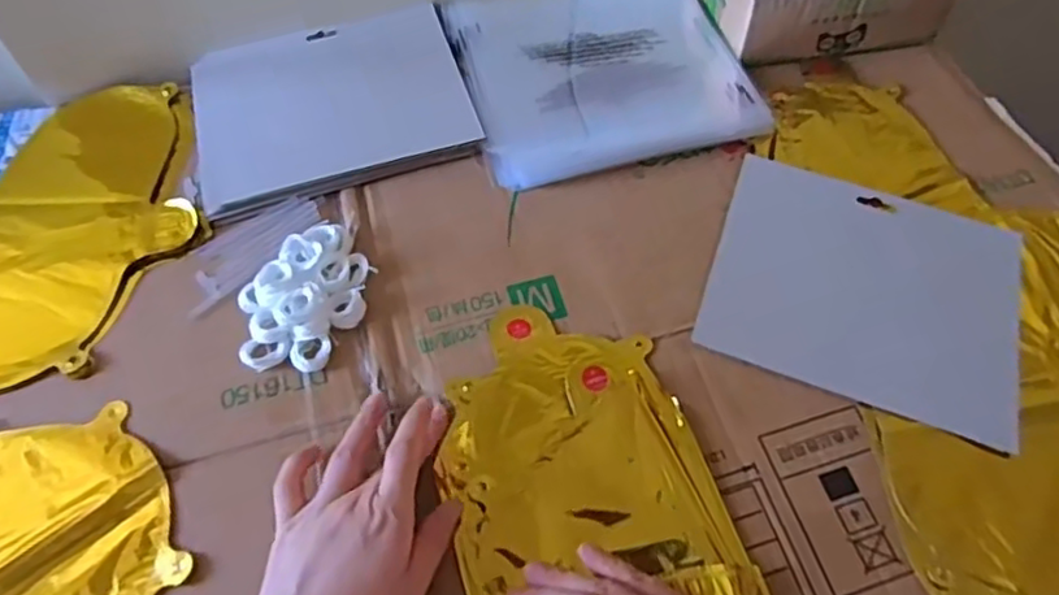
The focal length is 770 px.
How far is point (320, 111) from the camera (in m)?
0.603
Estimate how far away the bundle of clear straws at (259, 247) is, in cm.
52.1
